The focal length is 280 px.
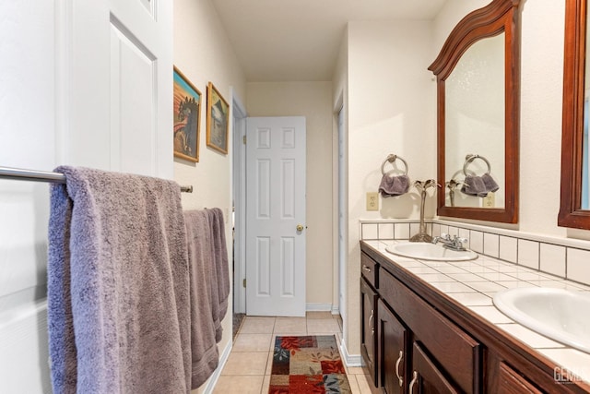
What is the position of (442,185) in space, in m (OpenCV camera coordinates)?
(1.00, -0.07, 1.93)

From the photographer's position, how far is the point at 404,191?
1972mm

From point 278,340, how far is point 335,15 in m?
2.61

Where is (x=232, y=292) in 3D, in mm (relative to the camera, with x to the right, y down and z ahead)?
(-584, 899, 2668)

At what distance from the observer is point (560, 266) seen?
104 centimetres

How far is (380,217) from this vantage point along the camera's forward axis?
2.07 meters

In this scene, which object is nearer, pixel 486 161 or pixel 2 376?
pixel 2 376

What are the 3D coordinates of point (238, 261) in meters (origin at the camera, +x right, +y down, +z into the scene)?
(-0.60, 0.69, 3.03)

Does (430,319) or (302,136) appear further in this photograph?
(302,136)

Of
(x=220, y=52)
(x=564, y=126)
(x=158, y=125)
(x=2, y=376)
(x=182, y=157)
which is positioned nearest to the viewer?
(x=2, y=376)

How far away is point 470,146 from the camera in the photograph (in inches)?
64.9

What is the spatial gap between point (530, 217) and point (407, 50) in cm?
144

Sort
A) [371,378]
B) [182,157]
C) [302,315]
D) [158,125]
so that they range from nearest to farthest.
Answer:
1. [158,125]
2. [182,157]
3. [371,378]
4. [302,315]

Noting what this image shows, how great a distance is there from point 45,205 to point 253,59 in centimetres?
256

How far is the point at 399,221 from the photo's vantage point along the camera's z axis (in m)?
2.04

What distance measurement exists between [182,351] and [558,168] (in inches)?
56.7

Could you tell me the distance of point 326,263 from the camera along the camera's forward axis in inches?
124

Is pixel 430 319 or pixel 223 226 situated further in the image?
pixel 223 226

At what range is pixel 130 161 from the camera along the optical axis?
695 mm

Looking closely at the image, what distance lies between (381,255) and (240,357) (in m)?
1.47

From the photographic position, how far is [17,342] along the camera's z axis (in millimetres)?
387

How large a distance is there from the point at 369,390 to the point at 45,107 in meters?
2.14

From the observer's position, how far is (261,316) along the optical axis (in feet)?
9.82
